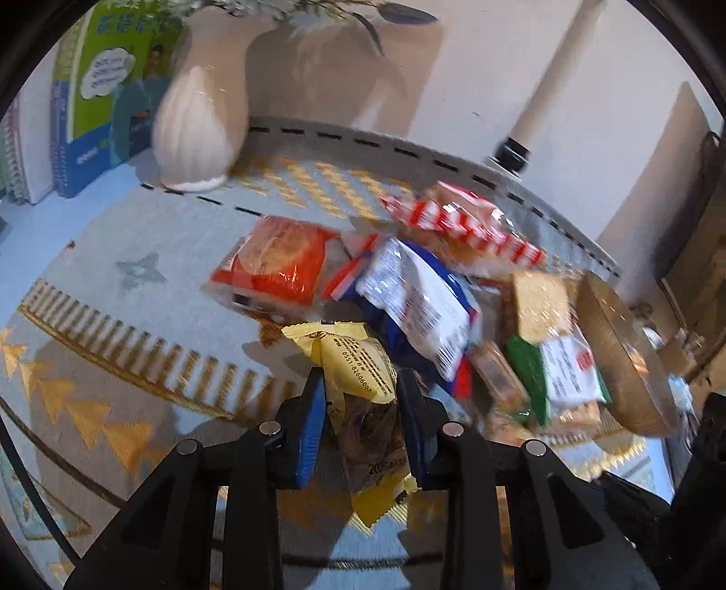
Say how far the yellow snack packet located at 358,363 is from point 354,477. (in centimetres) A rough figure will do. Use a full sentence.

Measured point to point, the yellow snack packet located at 358,363 and point 354,477 are 5 cm apart.

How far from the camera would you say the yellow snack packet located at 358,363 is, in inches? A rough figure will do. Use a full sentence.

The yellow snack packet located at 358,363 sits 4 in from the camera.

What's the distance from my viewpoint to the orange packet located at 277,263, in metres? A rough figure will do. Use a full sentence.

The z-distance from the camera to the orange packet located at 277,263 is 0.14 m.

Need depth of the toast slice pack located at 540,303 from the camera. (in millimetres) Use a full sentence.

Seen from the camera, the toast slice pack located at 540,303 lies at a depth of 186 mm.

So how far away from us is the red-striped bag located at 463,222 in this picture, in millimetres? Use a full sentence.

The estimated depth of the red-striped bag located at 463,222 from the camera is 155 mm.

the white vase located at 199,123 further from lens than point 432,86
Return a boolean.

False

